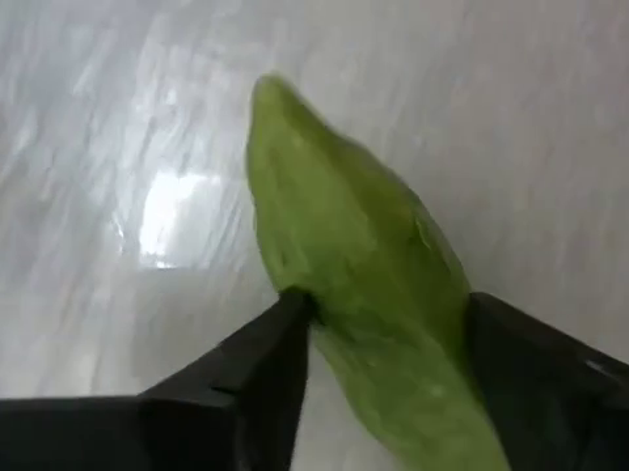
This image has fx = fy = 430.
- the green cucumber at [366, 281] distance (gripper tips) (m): 0.014
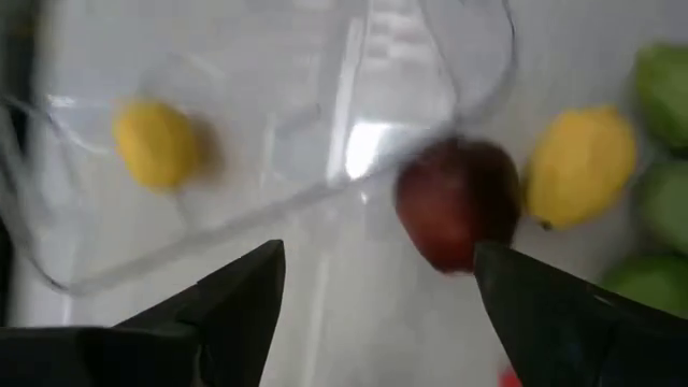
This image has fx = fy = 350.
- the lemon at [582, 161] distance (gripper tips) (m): 0.134
